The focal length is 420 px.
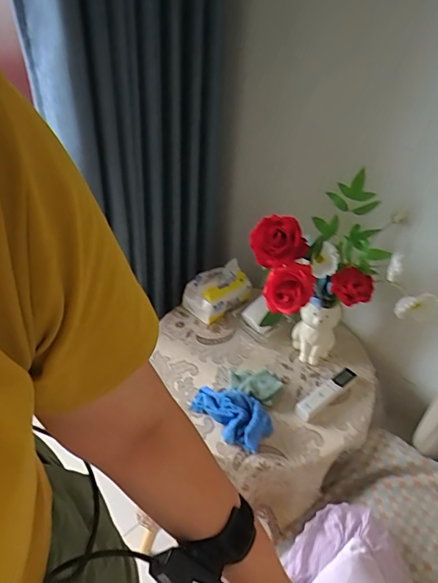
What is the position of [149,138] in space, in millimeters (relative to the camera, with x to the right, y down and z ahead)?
(-129, -284, 774)

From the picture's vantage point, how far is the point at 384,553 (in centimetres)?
61.4

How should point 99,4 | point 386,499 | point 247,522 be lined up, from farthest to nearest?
point 386,499, point 99,4, point 247,522

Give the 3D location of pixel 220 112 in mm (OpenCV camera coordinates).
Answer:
(2, -354, 827)

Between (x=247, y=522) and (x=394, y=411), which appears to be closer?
(x=247, y=522)

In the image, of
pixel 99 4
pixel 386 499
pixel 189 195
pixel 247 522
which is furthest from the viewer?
pixel 189 195

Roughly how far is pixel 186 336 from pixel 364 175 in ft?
1.549

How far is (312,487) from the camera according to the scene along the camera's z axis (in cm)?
73.1

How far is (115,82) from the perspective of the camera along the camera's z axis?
2.204ft

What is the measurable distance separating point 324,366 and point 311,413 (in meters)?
0.151

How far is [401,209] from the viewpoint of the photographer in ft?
2.440

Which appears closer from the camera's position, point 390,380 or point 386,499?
point 386,499

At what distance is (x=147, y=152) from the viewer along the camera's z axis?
0.787 meters

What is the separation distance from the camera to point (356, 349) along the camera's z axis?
3.050 feet

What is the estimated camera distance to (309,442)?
2.419ft

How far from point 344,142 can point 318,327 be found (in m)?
0.366

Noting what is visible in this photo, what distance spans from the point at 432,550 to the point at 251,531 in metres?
0.440

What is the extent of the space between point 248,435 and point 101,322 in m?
0.535

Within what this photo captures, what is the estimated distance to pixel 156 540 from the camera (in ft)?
3.085

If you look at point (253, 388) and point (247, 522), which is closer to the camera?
point (247, 522)

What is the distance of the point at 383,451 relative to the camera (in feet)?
2.503

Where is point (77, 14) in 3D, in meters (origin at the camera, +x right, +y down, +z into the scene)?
(-0.201, -0.393, 0.592)

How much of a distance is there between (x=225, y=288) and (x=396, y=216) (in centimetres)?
37.8
